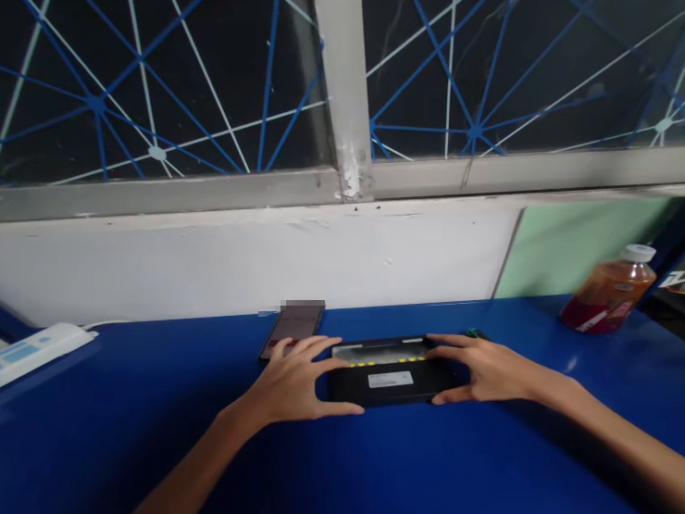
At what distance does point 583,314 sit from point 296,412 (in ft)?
1.427

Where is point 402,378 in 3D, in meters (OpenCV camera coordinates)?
(0.077, 0.205, 0.343)

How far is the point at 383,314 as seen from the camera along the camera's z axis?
1.723 feet

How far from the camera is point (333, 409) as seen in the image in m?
0.303

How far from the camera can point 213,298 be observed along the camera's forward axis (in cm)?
52.7

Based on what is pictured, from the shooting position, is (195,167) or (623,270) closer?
(623,270)

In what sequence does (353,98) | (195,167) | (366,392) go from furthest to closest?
(195,167) > (353,98) > (366,392)

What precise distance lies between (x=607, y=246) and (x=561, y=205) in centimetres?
14.4

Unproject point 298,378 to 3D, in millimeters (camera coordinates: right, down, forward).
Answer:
(-48, 182, 315)

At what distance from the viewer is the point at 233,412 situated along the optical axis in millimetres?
286

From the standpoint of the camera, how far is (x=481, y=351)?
300 millimetres

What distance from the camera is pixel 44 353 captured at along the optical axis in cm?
49.7

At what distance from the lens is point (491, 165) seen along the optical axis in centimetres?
47.2

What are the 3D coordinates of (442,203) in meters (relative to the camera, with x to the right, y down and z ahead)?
(0.161, -0.110, 0.449)

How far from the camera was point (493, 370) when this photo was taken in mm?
280

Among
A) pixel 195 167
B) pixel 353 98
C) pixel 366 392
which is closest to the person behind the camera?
pixel 366 392

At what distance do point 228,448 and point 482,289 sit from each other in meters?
0.476

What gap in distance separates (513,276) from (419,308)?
0.186 metres

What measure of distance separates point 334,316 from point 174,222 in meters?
0.327

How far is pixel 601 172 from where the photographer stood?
1.572 feet

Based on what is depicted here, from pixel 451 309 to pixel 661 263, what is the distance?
35.4 cm

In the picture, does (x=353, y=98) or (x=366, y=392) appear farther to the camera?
(x=353, y=98)
